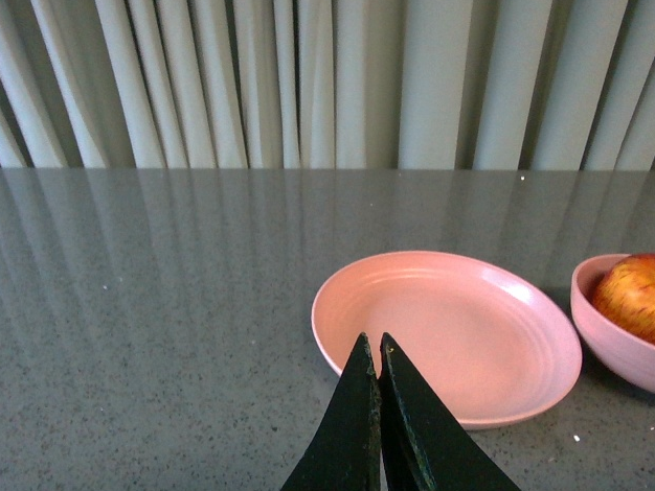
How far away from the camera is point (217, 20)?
1.909ft

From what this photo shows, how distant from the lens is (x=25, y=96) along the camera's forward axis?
0.648 meters

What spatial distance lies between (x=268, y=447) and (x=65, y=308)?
0.791ft

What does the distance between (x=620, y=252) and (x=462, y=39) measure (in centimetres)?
36.6

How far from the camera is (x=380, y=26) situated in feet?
2.004

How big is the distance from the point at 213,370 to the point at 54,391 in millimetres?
108

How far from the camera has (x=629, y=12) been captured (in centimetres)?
59.2

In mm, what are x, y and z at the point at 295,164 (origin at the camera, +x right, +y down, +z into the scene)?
(-54, -137, 711)

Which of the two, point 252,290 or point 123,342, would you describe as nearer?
point 123,342

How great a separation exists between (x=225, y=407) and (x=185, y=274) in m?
0.182

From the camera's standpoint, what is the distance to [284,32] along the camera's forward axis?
593 mm

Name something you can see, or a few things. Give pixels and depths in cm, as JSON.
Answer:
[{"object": "plate", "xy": [454, 329], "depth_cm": 33.5}, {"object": "apple", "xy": [634, 296], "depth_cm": 28.7}, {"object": "bowl", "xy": [622, 345], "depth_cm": 25.6}]

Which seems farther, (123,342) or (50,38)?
(50,38)

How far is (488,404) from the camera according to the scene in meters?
0.270

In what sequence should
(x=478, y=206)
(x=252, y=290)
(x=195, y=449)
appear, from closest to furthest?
(x=195, y=449)
(x=252, y=290)
(x=478, y=206)

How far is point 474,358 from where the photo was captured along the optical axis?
0.306m

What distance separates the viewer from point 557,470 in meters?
0.234

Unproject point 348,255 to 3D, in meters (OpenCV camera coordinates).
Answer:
(0.023, 0.011, 0.453)
